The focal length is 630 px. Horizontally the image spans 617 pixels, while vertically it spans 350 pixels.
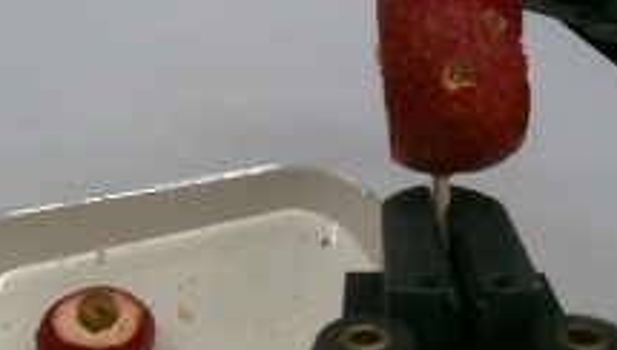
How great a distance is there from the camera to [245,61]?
0.333 metres

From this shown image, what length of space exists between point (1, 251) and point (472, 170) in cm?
15.5

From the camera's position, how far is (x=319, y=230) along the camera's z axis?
243 mm

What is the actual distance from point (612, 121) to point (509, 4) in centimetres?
35.8

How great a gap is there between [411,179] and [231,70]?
10.7 centimetres

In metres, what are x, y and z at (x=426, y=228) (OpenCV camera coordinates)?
(0.017, 0.008, 0.090)

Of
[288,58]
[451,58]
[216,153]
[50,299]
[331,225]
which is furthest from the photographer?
[288,58]

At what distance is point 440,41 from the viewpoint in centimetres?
8.3

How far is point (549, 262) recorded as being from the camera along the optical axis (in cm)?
26.9

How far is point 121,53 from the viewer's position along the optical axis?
30.8 cm

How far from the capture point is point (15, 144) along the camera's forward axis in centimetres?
24.3

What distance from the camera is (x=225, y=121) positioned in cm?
28.7

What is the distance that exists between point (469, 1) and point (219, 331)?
0.469 ft

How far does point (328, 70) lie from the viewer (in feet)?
1.145

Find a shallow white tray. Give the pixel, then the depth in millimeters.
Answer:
[182, 210], 223 millimeters

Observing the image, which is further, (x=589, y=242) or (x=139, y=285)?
(x=589, y=242)

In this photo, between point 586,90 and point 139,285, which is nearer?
point 139,285

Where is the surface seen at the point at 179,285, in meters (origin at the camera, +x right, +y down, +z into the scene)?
(-0.041, 0.036, 0.206)
